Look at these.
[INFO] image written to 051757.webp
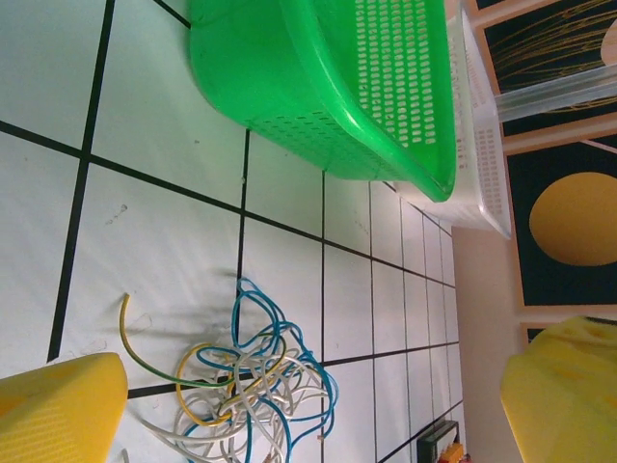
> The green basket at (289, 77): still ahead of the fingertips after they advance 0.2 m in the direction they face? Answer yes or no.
No
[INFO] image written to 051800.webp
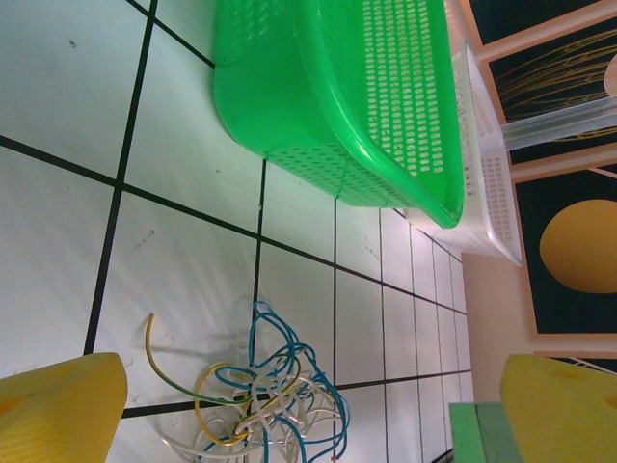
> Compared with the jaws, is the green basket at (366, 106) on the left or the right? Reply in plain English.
Looks like right.
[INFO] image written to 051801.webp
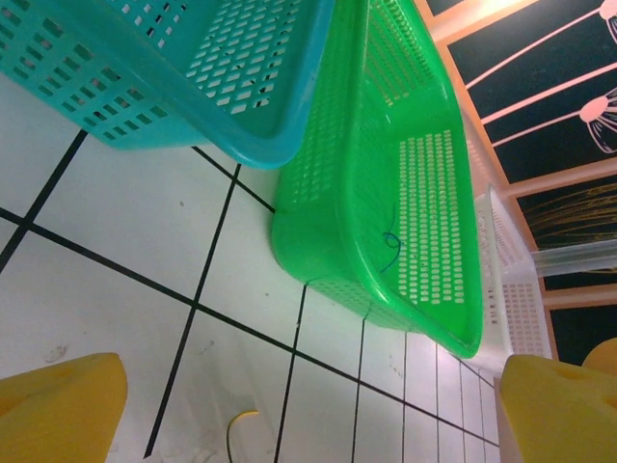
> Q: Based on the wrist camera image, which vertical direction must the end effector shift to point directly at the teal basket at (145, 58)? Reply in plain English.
Move the hand up.
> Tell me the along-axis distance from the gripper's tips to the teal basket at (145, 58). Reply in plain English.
Roughly 0.060 m ahead of the tips.
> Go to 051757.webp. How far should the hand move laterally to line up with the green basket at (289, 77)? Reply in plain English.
About 0.010 m to the left.
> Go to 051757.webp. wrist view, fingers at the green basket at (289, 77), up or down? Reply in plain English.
Move up in the image.
